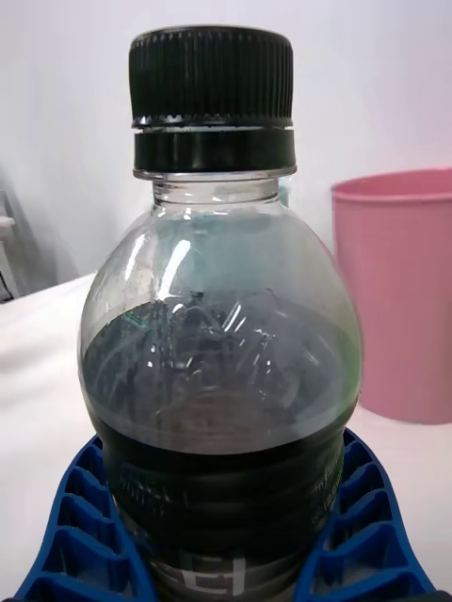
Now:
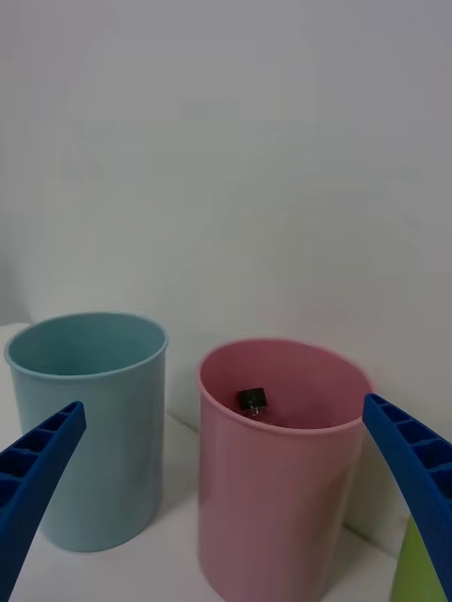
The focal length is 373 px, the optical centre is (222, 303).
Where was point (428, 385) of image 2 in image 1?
out of view
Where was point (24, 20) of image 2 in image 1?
out of view
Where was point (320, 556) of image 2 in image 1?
out of view
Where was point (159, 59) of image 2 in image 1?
out of view
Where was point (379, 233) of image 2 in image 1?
out of view
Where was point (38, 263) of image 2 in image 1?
[136, 199]
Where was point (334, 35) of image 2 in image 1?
out of view
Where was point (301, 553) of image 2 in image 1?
out of view
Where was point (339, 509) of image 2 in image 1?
out of view
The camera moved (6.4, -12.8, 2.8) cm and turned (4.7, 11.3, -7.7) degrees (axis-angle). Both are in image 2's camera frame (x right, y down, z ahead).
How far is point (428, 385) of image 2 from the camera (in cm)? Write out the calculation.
Same point in image 1: out of view, so can't triangulate
Depth by eye ≈ 35.2 cm
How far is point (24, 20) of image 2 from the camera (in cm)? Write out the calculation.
Same point in image 1: out of view, so can't triangulate
Depth by eye ≈ 64.9 cm
